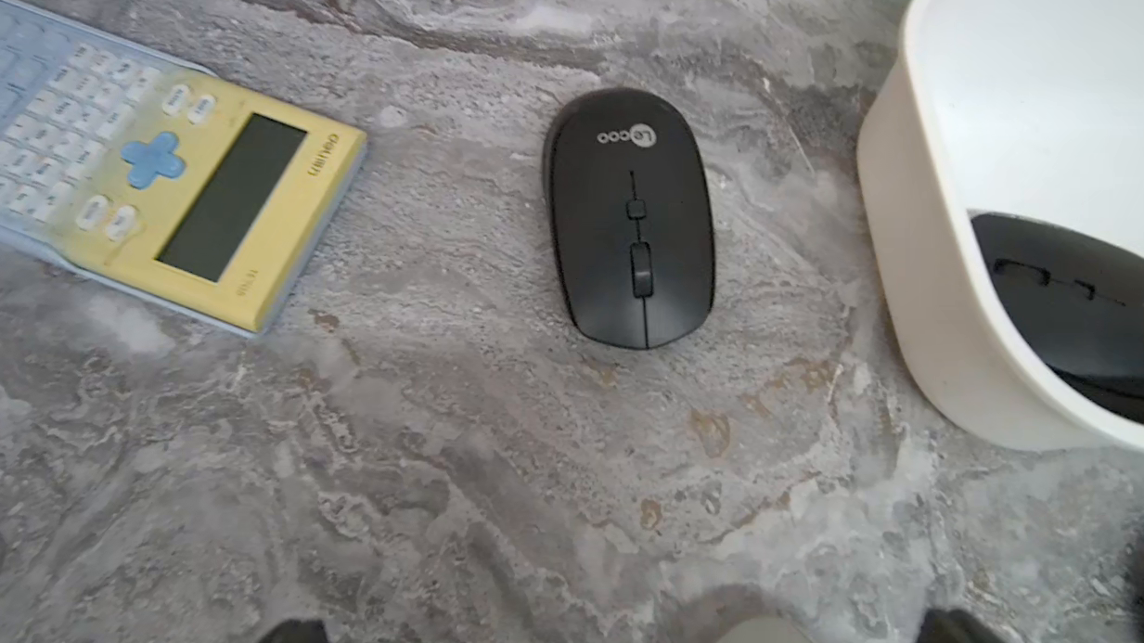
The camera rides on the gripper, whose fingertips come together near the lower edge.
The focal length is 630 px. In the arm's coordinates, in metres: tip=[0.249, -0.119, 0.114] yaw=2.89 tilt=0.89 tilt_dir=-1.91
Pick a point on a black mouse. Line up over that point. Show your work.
Black mouse: at (629, 202)
Spot straight below the gripper: (586, 606)
Offset right in the image ≈ 0.010 m
Offset up in the image ≈ 0.116 m
Image right, in the arm's axes = (cos(yaw), sin(yaw)) = (cos(2.89), sin(2.89)) = (-0.969, 0.249)
Image up, in the arm's axes = (-sin(yaw), cos(yaw)) = (-0.249, -0.969)
Move = offset right * image right + offset up * image up = 0.010 * (-0.969, 0.249) + 0.116 * (-0.249, -0.969) = (-0.039, -0.110) m
Goal = tip + move = (0.249, -0.119) + (-0.039, -0.110) = (0.210, -0.229) m
Length of the move = sqrt((-0.039)^2 + (-0.110)^2) = 0.117 m
Lined up before moving (within 0.02 m)? 0.117 >= 0.02, so no
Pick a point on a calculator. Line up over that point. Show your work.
Calculator: at (29, 128)
Spot straight below the gripper: (586, 606)
Offset right in the image ≈ -0.194 m
Offset up in the image ≈ 0.139 m
Image right, in the arm's axes = (cos(yaw), sin(yaw)) = (cos(2.89), sin(2.89)) = (-0.969, 0.249)
Image up, in the arm's axes = (-sin(yaw), cos(yaw)) = (-0.249, -0.969)
Move = offset right * image right + offset up * image up = -0.194 * (-0.969, 0.249) + 0.139 * (-0.249, -0.969) = (0.153, -0.183) m
Goal = tip + move = (0.249, -0.119) + (0.153, -0.183) = (0.402, -0.302) m
Length of the move = sqrt(0.153^2 + (-0.183)^2) = 0.239 m
Lined up before moving (within 0.02 m)? 0.239 >= 0.02, so no
